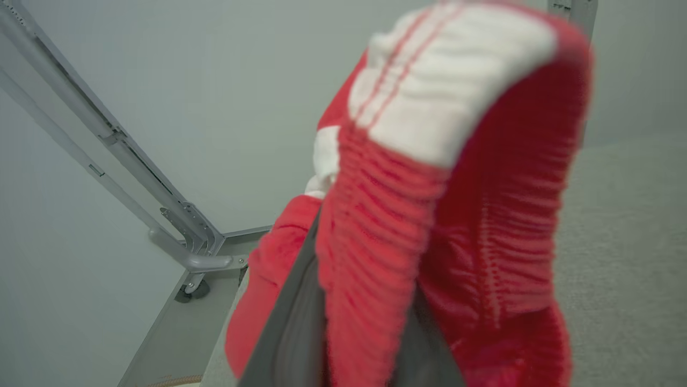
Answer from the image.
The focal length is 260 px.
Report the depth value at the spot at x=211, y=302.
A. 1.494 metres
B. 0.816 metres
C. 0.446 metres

B

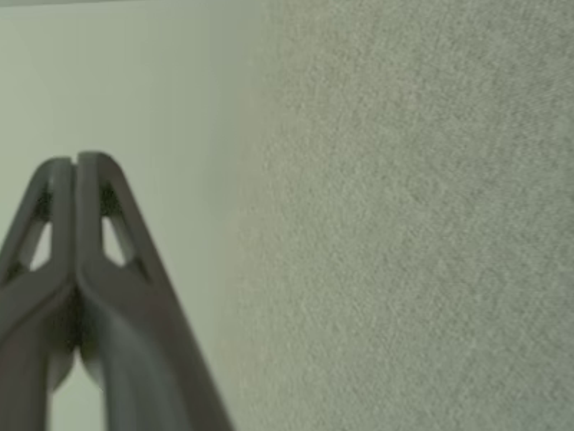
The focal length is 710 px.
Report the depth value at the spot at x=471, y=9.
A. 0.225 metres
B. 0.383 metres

A

